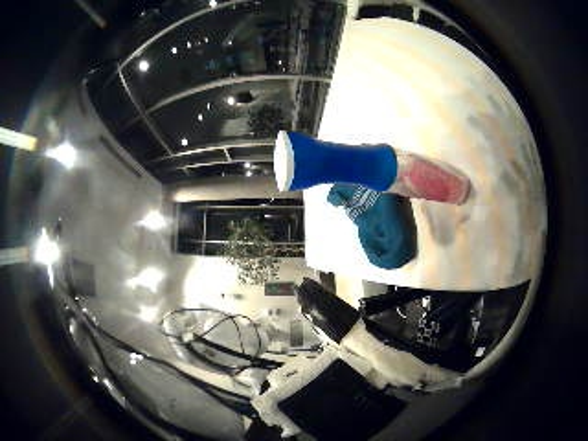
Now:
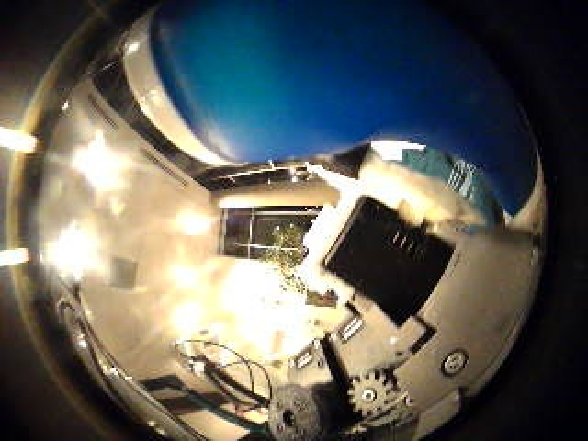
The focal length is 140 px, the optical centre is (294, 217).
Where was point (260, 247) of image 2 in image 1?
[215, 242]
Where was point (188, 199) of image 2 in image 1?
[141, 192]
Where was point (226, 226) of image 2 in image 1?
[179, 222]
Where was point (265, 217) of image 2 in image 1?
[218, 212]
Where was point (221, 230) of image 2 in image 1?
[174, 226]
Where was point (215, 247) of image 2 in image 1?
[169, 244]
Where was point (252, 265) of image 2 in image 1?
[209, 260]
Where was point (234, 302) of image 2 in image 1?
[194, 300]
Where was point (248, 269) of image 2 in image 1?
[206, 264]
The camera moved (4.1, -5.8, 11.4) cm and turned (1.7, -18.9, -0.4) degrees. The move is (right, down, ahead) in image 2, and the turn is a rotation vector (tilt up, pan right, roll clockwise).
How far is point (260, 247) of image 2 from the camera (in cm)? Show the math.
Match in image 1: (215, 242)
Lens distortion: too large to triangulate
Depth ≈ 331.4 cm
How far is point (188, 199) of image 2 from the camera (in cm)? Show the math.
Match in image 1: (141, 192)
Lens distortion: too large to triangulate
Depth ≈ 279.8 cm
